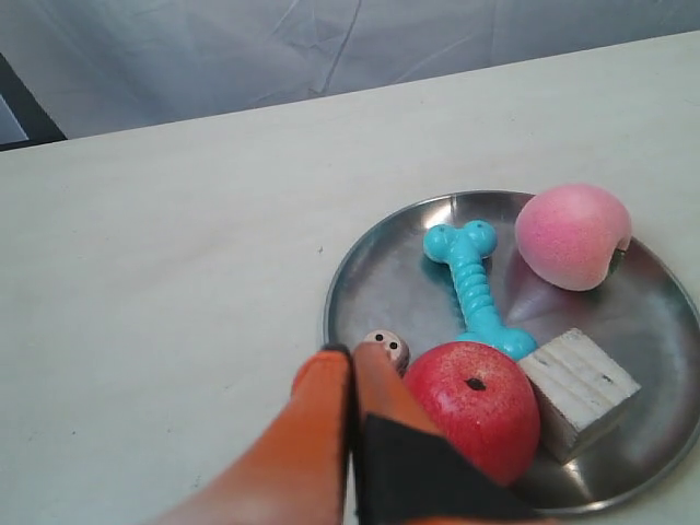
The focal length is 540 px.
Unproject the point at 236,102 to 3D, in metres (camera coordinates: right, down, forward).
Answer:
(-0.160, -0.195, 0.775)

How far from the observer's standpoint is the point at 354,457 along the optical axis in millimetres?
103

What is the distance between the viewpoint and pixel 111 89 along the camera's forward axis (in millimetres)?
760

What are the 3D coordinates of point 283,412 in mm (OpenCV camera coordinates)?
(-10, 28, 86)

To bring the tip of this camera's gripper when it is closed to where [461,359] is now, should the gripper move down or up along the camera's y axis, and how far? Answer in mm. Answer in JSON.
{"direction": "down", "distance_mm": 36}

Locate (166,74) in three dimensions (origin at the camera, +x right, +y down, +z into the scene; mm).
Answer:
(-247, -222, 738)

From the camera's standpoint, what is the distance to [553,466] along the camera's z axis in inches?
12.90

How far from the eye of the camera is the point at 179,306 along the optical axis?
0.432 meters

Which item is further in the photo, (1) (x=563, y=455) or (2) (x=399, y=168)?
(2) (x=399, y=168)

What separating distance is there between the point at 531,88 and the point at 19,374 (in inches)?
22.33

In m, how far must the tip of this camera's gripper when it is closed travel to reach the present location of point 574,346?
0.250

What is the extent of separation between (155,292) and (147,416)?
0.355 ft

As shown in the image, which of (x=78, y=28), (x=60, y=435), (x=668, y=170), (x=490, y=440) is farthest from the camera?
(x=78, y=28)

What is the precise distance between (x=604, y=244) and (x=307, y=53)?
19.81 inches

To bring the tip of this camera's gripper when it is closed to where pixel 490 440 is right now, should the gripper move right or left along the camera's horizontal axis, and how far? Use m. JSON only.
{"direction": "right", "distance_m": 0.071}

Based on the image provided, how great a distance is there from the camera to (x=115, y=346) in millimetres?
410

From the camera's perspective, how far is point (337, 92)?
0.795m

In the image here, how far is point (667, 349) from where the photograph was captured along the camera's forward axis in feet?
1.219

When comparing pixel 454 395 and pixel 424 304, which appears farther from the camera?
pixel 424 304

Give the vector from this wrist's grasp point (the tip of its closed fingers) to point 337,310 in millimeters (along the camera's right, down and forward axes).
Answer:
(-10, 22, 286)

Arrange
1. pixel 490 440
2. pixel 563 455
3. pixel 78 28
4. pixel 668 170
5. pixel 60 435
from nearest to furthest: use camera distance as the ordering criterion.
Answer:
pixel 490 440
pixel 563 455
pixel 60 435
pixel 668 170
pixel 78 28

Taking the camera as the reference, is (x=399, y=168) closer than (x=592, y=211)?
No

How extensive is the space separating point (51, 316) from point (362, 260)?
0.826 ft

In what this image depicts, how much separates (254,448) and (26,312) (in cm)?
43.9

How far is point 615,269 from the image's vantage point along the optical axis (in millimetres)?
412

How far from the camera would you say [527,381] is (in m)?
0.301

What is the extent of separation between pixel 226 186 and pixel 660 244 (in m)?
0.388
